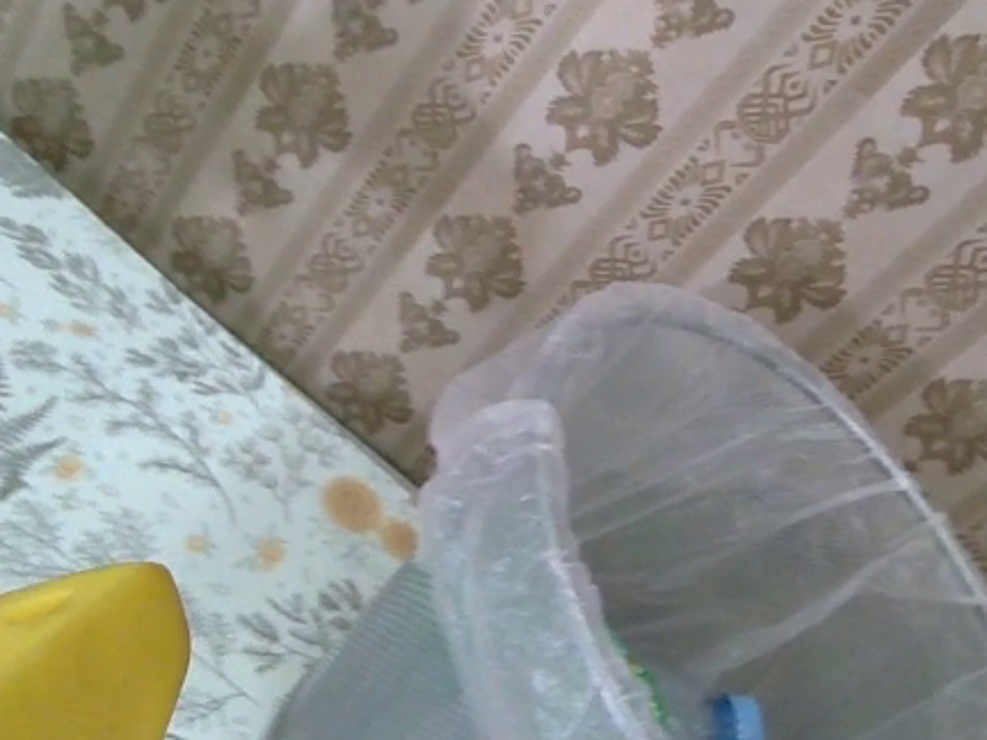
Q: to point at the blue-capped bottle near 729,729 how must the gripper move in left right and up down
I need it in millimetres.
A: Slide 56 mm to the right and 317 mm down.
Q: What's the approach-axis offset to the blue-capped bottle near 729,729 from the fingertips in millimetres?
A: 225 mm from the fingertips.
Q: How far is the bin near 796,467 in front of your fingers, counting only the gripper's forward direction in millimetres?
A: Around 299 mm to go.
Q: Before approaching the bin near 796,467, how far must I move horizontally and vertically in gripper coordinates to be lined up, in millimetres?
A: The sideways and vertical offset from the gripper's axis to the bin near 796,467 is 93 mm to the right and 216 mm down.
